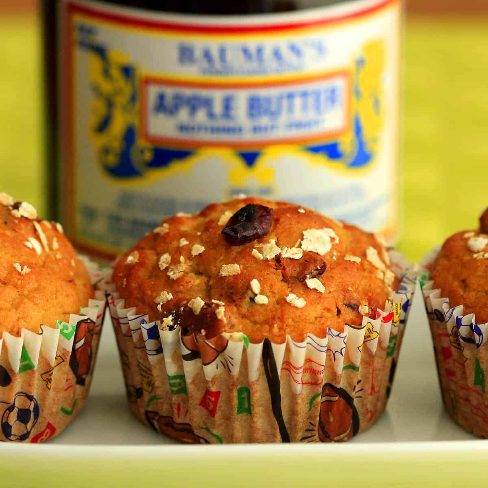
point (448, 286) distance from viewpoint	14.6 inches
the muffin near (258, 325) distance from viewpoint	13.9 inches
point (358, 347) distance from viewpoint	14.2 inches
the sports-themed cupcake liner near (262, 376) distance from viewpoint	14.0 inches
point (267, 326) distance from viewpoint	13.9 inches
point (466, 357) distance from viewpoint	14.4 inches
